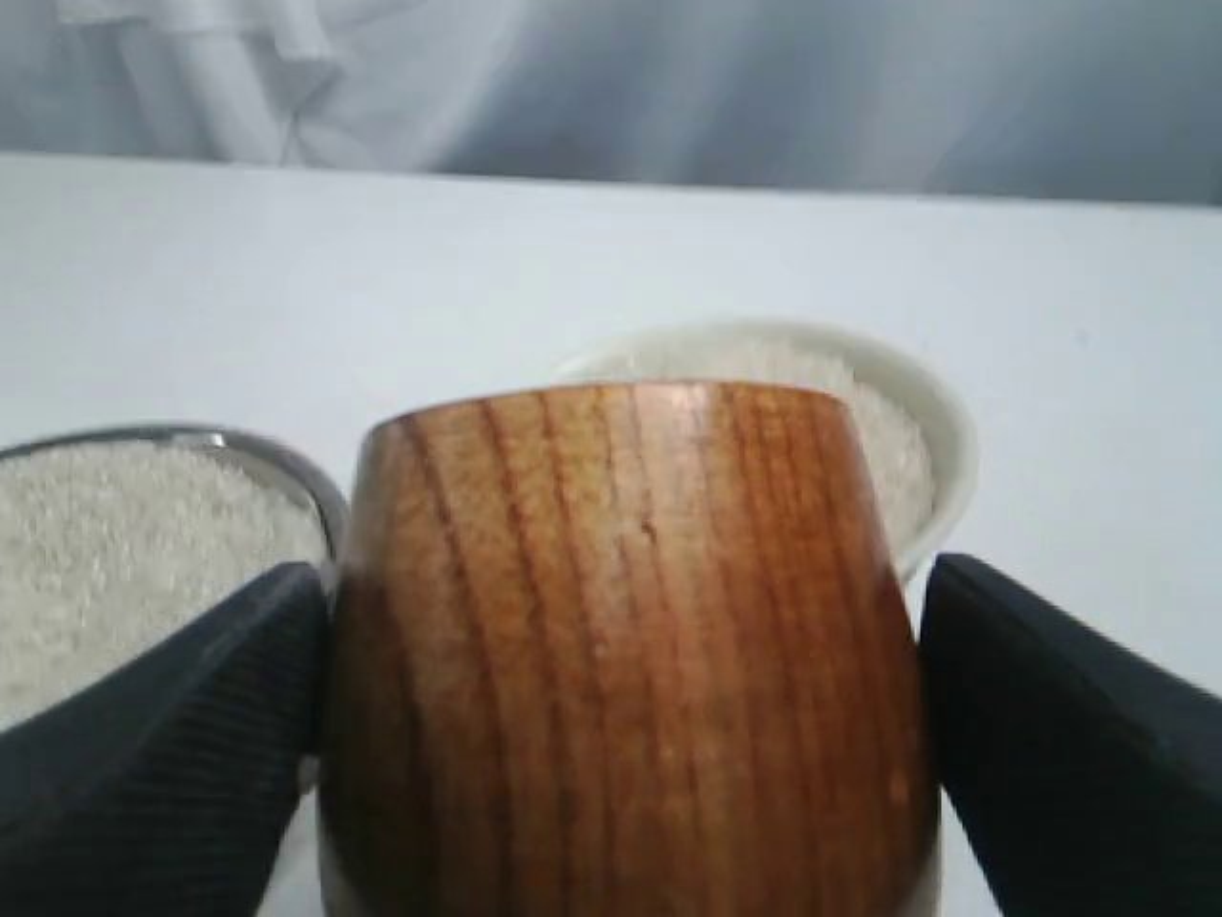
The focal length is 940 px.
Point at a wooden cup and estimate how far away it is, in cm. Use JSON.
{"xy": [625, 686], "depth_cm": 8.4}
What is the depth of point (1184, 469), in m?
0.272
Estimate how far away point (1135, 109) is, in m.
0.549
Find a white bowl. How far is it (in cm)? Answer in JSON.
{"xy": [948, 428], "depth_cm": 22.9}
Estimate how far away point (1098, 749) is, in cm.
8.1
